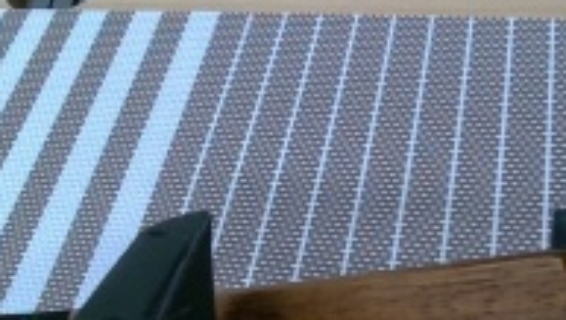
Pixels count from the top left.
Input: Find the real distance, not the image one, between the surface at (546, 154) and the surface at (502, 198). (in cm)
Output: 1.9 cm
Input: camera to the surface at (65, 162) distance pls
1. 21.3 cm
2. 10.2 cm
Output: 1.
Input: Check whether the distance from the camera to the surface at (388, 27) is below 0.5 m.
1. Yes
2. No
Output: 1.
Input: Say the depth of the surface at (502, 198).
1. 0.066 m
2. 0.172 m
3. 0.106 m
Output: 2.
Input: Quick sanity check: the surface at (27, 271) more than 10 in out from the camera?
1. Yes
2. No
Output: 2.
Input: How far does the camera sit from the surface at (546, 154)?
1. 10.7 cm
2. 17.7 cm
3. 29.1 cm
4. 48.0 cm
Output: 2.
